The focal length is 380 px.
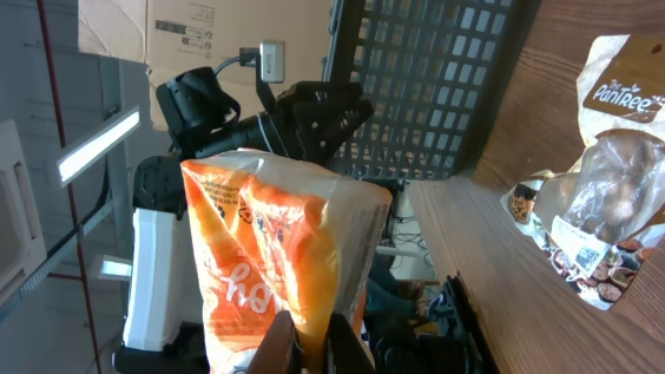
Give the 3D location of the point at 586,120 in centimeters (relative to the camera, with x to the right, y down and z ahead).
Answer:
(22.1, -5.7, 33.7)

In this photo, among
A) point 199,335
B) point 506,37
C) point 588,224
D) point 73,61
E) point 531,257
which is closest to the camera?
point 588,224

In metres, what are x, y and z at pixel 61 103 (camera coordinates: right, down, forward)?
(-2.276, -0.704, 3.140)

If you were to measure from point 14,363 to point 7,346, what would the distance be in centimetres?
23.5

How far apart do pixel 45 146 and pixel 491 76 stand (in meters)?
3.67

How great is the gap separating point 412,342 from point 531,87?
0.38 metres

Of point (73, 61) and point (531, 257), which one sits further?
point (73, 61)

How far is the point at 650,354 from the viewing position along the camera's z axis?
0.978 ft

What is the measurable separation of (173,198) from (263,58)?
187 mm

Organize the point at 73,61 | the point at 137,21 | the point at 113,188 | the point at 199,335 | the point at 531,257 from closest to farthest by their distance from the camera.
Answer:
1. the point at 531,257
2. the point at 199,335
3. the point at 137,21
4. the point at 73,61
5. the point at 113,188

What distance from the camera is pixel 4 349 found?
315.4 cm

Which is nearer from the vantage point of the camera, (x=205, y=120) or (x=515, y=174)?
(x=205, y=120)

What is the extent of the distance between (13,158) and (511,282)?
2.56m

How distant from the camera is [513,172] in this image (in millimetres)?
531

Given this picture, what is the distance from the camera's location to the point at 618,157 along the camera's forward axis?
0.31m

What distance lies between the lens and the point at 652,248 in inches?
12.20

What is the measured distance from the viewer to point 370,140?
23.74 inches

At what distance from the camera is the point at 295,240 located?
8.3 centimetres

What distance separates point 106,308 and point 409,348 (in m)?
4.51

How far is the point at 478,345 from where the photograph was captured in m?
0.54

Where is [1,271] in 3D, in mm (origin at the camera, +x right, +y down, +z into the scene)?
(-1892, 486, 2111)

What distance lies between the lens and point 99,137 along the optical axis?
2715 mm

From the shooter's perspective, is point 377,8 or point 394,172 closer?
point 377,8
